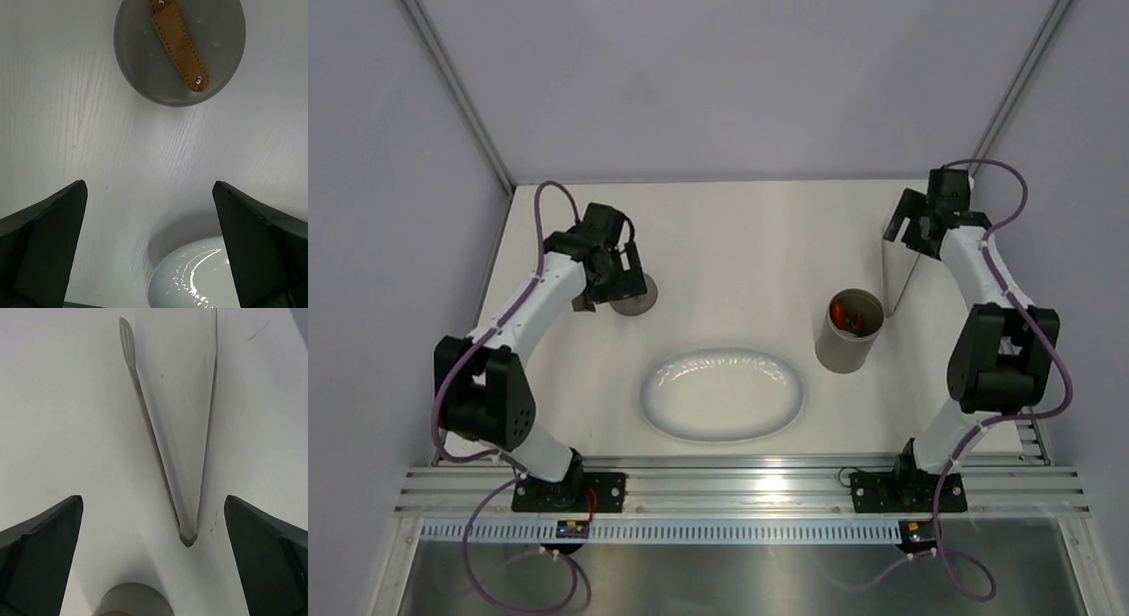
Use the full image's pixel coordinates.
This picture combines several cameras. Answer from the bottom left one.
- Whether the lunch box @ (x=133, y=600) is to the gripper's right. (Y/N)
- N
